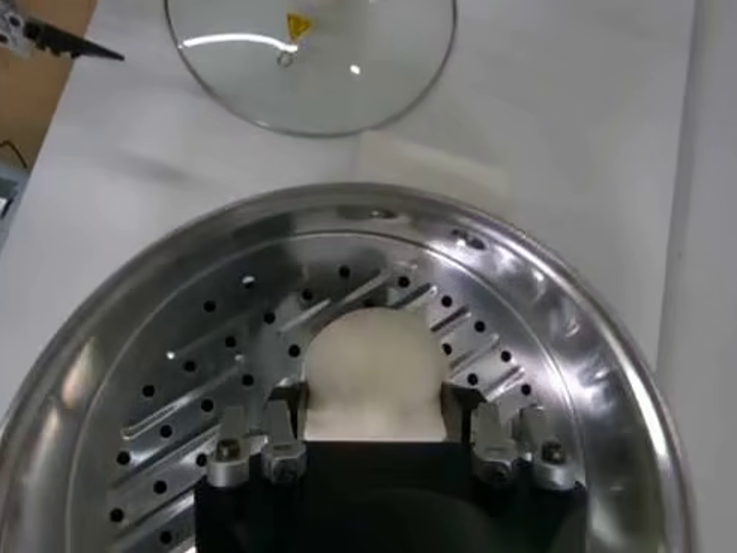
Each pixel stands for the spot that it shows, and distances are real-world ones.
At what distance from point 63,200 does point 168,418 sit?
0.866 feet

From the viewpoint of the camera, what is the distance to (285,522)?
0.13 metres

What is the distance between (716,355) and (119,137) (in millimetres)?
590

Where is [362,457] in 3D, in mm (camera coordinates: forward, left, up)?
(157, 2, -58)

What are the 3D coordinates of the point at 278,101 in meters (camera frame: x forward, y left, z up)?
(0.462, 0.086, 0.165)

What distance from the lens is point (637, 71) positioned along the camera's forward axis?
0.54 m

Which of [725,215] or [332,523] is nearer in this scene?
[332,523]

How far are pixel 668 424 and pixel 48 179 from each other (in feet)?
1.58

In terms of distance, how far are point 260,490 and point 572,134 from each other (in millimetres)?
486

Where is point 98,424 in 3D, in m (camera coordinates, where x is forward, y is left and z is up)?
(0.244, 0.138, -0.076)

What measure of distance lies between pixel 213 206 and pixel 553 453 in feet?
1.19

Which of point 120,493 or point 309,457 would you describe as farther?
point 120,493

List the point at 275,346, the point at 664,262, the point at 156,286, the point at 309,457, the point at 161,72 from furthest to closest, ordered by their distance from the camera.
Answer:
the point at 664,262 > the point at 161,72 > the point at 275,346 > the point at 156,286 > the point at 309,457

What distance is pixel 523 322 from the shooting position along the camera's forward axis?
0.29 meters

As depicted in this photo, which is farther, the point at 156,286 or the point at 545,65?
the point at 545,65

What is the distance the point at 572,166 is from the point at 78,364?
46.8 cm

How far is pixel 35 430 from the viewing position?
7.81 inches

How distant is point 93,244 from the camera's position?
1.349ft

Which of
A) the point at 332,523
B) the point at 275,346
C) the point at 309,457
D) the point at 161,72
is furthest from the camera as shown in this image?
the point at 161,72

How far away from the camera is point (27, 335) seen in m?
0.39

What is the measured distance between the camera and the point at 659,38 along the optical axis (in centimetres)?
55.3

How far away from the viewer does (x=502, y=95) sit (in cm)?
50.6

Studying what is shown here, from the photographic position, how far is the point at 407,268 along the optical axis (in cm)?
28.9
